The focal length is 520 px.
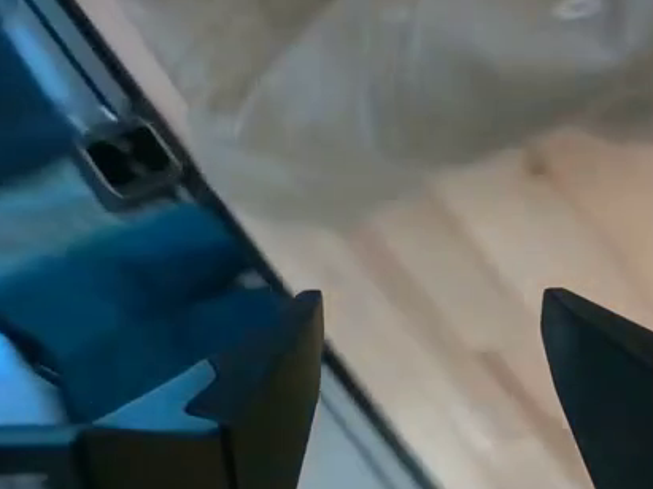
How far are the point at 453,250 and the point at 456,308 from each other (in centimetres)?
3.2

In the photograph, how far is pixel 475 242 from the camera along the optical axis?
0.210 m

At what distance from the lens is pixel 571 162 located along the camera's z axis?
16.5cm

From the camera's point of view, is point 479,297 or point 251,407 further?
point 479,297

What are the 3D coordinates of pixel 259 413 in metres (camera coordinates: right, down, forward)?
(-0.009, 0.022, 0.070)

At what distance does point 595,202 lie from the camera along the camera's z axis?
0.541 feet

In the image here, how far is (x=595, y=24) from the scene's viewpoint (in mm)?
134

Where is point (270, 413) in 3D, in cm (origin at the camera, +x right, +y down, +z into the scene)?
(-0.7, 2.4, 7.4)

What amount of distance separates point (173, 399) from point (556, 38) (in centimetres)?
13.7

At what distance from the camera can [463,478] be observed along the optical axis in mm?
289

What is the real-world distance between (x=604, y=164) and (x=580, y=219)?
2.3cm

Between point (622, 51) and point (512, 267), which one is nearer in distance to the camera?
point (622, 51)

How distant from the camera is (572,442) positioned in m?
0.218

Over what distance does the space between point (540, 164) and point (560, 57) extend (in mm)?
41

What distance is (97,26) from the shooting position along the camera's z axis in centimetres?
35.2

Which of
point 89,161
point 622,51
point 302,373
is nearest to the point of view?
point 302,373

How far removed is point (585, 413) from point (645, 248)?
102 millimetres

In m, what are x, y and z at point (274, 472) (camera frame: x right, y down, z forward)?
(-0.007, 0.033, 0.077)

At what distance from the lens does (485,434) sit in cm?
25.8

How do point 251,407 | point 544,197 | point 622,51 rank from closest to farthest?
point 251,407, point 622,51, point 544,197

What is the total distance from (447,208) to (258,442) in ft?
0.527

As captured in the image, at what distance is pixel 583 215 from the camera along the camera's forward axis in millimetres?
170

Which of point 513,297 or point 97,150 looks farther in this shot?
point 97,150
